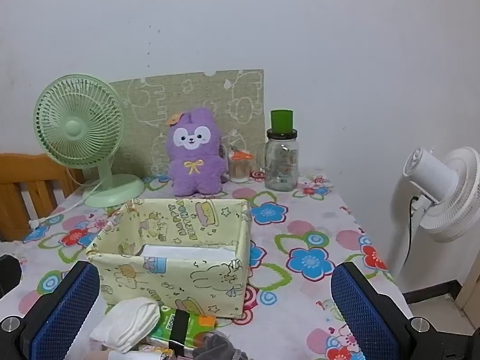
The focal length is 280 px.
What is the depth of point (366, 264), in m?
0.39
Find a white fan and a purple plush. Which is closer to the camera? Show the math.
White fan: at (455, 185), depth: about 55.0 cm
Purple plush: at (198, 167), depth: about 65.7 cm
Compare the depths: 55.0 < 65.7
Answer: white fan
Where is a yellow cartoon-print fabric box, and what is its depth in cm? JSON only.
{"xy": [198, 286], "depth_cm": 30.7}
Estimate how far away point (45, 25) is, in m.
0.64
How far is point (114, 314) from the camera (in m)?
0.29
